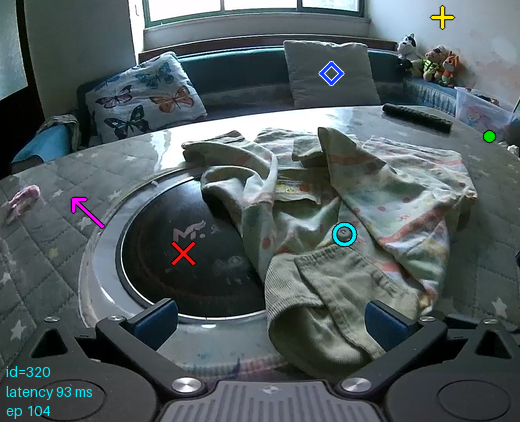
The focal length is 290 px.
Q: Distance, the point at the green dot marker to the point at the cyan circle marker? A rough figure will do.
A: 59 in
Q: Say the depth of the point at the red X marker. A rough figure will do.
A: 11 in
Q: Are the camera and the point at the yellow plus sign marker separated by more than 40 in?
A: yes
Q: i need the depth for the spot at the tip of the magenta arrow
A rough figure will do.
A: 14 in
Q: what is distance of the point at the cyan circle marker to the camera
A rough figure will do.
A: 10 in
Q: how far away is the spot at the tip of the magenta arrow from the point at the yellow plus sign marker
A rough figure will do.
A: 91 in
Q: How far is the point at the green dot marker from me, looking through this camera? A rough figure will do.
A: 45 in
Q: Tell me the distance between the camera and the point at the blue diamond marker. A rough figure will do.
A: 66 in
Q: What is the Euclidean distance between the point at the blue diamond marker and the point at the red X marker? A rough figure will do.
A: 70 in
